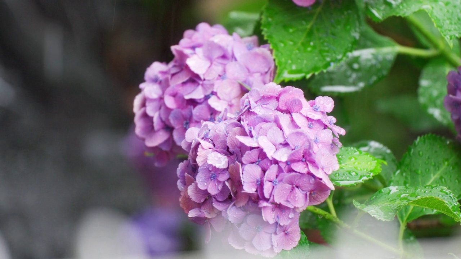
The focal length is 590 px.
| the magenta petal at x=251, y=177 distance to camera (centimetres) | 42.8 |
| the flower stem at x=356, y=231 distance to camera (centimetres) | 52.8 |
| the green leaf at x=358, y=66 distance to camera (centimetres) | 63.3 |
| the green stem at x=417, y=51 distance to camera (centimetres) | 67.6 |
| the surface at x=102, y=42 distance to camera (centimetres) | 83.4 |
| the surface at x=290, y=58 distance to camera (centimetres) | 53.3 |
